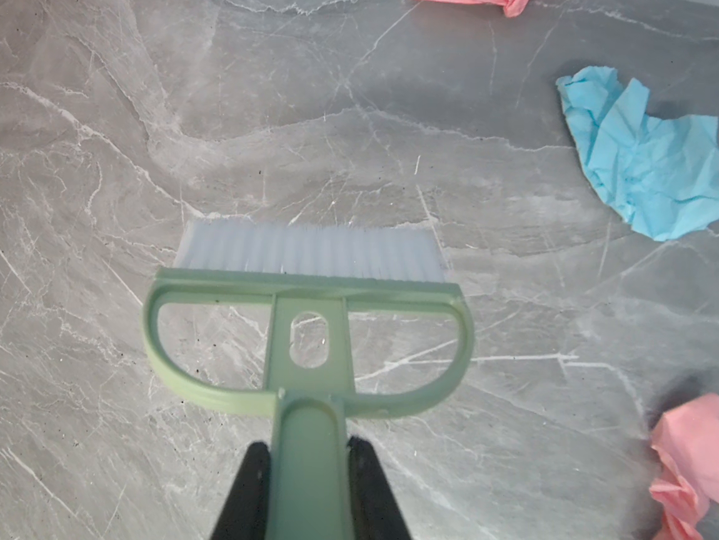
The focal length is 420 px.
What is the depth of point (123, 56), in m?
0.362
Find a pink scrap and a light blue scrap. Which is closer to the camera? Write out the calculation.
Pink scrap: at (713, 467), depth ≈ 18.4 cm
Light blue scrap: at (651, 160), depth ≈ 21.2 cm
Depths: 18.4 < 21.2
Closer to the camera: pink scrap
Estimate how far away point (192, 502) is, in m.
0.275
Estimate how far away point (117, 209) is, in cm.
33.7
